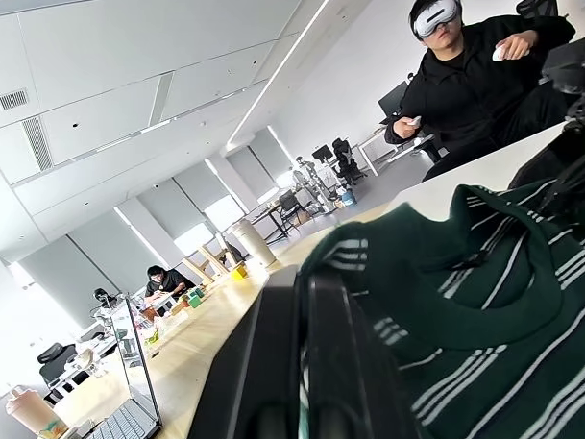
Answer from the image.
Kindly provide the distance between the surface at (528, 323) and the surface at (349, 304).
(A) 682 millimetres
(B) 1332 millimetres
(C) 179 millimetres
(D) 350 millimetres
C
Which is at less depth: the surface at (426, 265) or the surface at (349, 304)?
(A) the surface at (349, 304)
(B) the surface at (426, 265)
A
Which is closer to the camera if you compare the surface at (334, 295) and the surface at (555, 378)?
(A) the surface at (334, 295)
(B) the surface at (555, 378)
A
Give me the range from the camera to the surface at (521, 125).
(A) 662 millimetres
(B) 1175 millimetres
B
